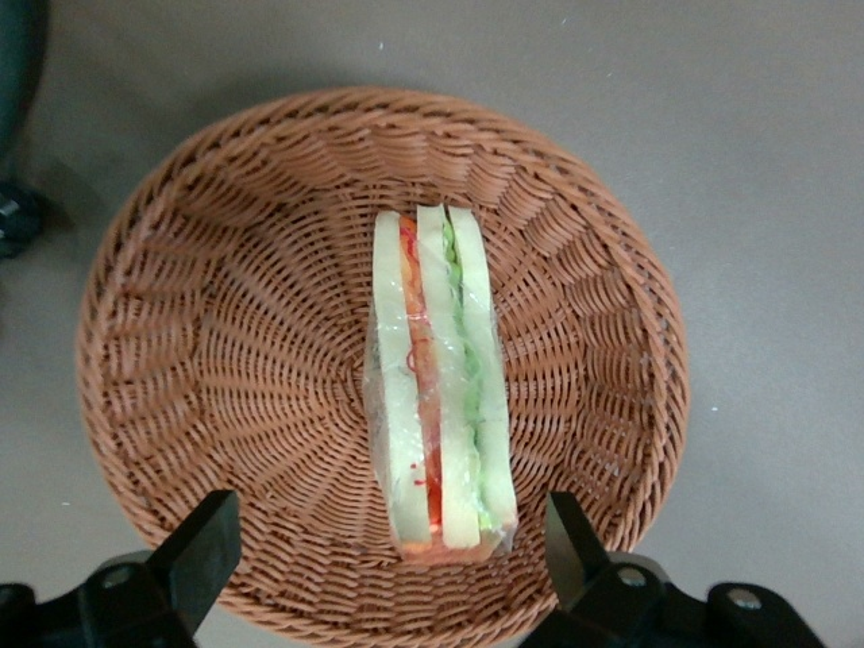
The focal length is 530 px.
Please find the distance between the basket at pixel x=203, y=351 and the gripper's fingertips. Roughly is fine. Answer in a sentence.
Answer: The basket at pixel x=203, y=351 sits 18 centimeters from the gripper's fingertips.
